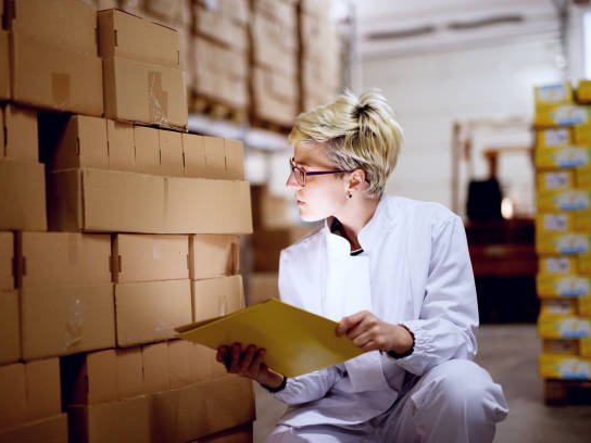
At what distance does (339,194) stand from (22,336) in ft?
3.27

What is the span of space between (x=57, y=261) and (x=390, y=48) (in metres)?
8.87

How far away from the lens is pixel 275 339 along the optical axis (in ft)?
5.17

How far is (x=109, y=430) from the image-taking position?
5.32ft

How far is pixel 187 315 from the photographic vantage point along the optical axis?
1.87 m

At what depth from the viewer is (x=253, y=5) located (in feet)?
15.5

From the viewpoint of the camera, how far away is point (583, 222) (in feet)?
10.7

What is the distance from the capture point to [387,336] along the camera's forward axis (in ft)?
5.11

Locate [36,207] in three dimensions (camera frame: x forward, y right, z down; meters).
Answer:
(1.54, -0.64, -0.03)

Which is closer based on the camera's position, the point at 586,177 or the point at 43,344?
the point at 43,344

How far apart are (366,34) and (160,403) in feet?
28.2

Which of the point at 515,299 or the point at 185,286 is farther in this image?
the point at 515,299

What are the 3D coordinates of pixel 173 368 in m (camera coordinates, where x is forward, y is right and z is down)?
(1.83, -0.36, 0.43)

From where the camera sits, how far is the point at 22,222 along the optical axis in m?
1.50

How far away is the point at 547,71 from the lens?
891 cm

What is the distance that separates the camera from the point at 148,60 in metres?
1.84

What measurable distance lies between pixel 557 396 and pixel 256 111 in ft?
9.09

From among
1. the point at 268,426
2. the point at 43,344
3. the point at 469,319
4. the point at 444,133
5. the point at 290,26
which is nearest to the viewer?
the point at 43,344

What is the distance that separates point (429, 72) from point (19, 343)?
9.03m

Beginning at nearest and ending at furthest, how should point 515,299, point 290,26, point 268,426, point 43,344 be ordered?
point 43,344 < point 268,426 < point 290,26 < point 515,299

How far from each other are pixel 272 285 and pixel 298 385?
3419mm

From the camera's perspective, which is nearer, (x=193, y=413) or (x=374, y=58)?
(x=193, y=413)

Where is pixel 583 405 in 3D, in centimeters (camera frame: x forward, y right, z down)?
(328, 149, 95)
